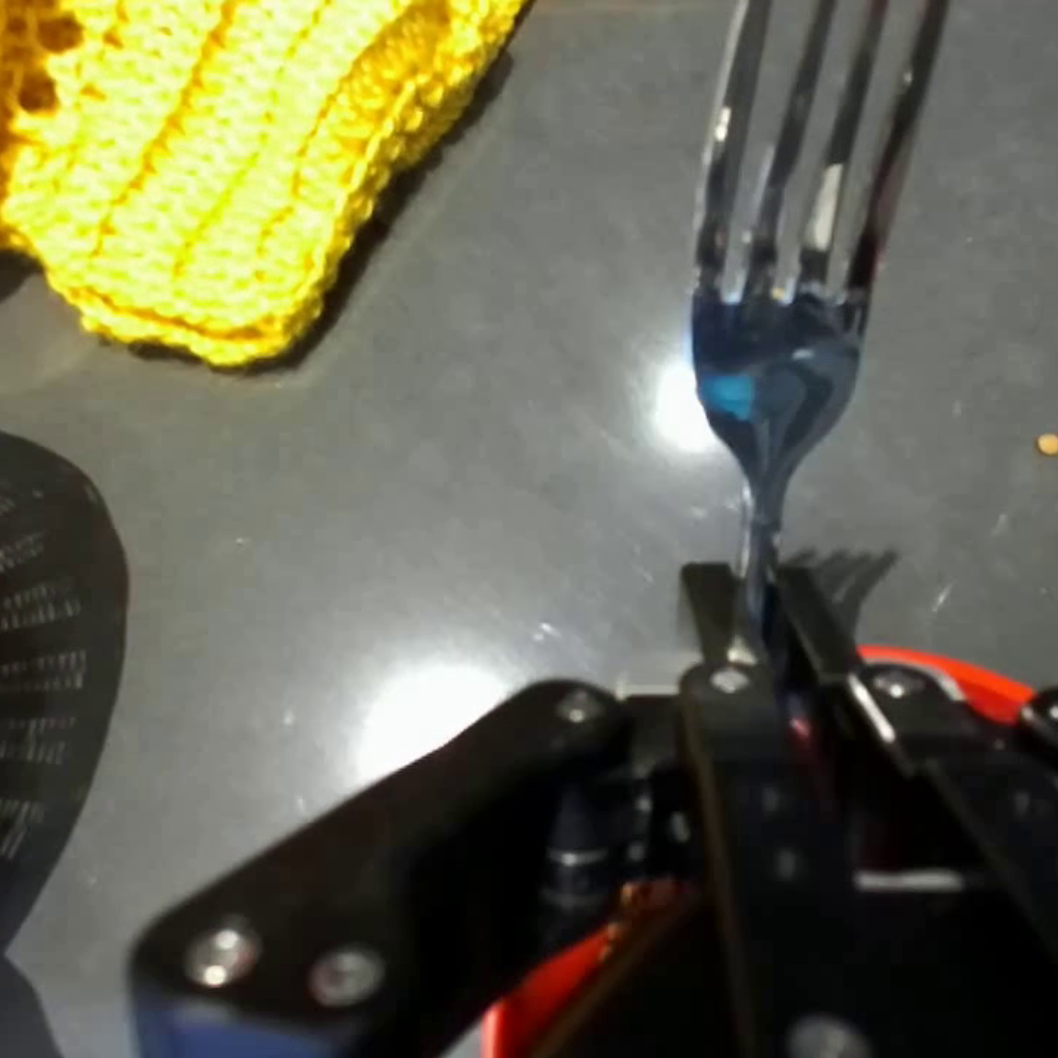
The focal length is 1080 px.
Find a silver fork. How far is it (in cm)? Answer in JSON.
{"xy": [773, 335], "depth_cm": 14.7}
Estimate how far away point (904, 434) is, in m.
0.277
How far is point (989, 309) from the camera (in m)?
0.287
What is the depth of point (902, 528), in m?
0.270
